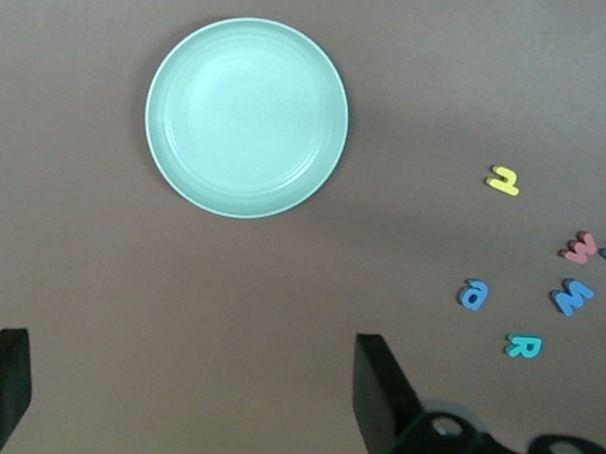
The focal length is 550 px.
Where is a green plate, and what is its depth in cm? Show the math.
Position in the image: (247, 100)
Opposite edges: (146, 118), (346, 118)
Span in the image = 346 − 146 = 200 px
True span ≈ 19.7 cm
Depth = focal length × true span / span in the image = 550 × 19.7 / 200 = 54.2 cm
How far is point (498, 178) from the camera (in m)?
0.583
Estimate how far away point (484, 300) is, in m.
0.616
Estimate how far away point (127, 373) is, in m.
0.630
